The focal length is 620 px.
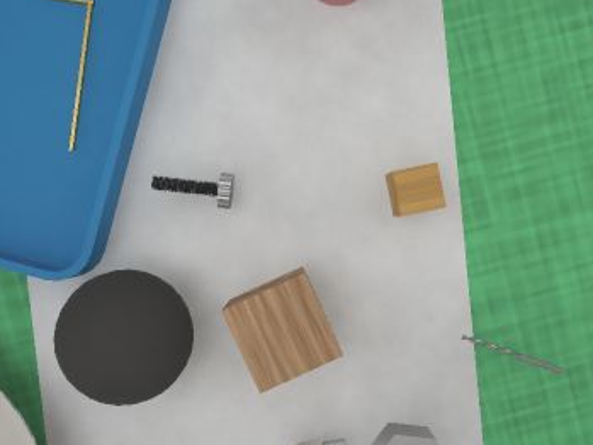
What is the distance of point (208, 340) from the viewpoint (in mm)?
340

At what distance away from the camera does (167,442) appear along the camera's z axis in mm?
339

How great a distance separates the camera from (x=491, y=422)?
34.4 cm

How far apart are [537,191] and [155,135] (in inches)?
8.42

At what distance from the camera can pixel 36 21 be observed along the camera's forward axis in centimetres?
33.5

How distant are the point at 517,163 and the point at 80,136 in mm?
240

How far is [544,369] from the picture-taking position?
0.34 meters

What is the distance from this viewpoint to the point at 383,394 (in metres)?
0.34

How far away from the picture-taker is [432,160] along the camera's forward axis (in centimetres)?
34.2

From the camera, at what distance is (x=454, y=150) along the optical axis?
1.123 ft

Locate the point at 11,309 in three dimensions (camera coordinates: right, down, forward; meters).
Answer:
(-0.157, 0.048, 0.339)

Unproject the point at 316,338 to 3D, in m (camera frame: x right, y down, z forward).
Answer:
(0.010, 0.056, 0.296)
